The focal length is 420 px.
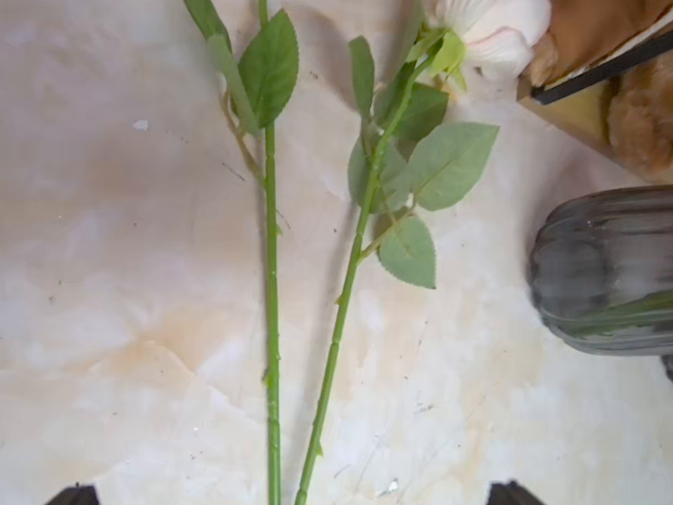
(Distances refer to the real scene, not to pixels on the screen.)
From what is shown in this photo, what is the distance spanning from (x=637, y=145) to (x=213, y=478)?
0.350 metres

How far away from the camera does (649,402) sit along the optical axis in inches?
14.25

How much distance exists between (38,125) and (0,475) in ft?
0.449

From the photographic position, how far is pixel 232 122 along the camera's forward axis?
0.709 feet

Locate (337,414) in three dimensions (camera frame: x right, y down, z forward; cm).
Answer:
(0.0, 8.3, 22.7)

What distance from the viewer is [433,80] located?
28.7 centimetres

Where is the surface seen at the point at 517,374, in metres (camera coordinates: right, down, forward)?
(0.119, 0.077, 0.295)

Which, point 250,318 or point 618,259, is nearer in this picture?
point 250,318

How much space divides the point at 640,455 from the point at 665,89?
0.253m

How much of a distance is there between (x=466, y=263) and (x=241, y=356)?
15.9cm

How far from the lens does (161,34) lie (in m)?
0.202

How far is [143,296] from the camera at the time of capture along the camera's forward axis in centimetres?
18.4

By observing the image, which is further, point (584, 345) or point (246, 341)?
point (584, 345)

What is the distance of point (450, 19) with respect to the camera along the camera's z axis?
0.251 meters

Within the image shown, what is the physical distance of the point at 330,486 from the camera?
220 mm

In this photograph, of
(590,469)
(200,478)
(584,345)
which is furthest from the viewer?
(590,469)

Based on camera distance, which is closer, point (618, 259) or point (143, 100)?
point (143, 100)

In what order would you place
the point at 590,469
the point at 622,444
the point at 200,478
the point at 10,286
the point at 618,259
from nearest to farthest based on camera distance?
the point at 10,286, the point at 200,478, the point at 618,259, the point at 590,469, the point at 622,444

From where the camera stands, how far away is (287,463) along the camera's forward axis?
0.210 metres

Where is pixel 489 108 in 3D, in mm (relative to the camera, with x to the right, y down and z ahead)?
(104, -93, 310)

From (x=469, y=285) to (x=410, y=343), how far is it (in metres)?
0.059

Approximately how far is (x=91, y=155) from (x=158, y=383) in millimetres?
102

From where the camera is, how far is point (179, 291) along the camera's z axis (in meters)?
0.193
